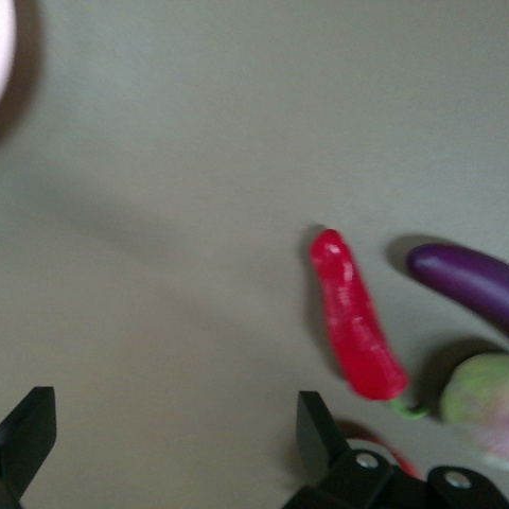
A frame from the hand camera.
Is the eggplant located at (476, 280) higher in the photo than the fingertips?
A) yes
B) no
A
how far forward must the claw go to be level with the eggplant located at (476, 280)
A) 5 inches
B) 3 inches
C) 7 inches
A
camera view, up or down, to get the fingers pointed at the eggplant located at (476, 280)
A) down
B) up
B
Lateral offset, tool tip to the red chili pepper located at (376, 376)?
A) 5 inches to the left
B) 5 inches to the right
B
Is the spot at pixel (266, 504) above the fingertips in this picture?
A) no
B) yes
A
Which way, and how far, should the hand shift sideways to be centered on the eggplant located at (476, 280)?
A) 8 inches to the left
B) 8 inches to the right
B
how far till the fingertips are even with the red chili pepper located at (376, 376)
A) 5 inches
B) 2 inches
A
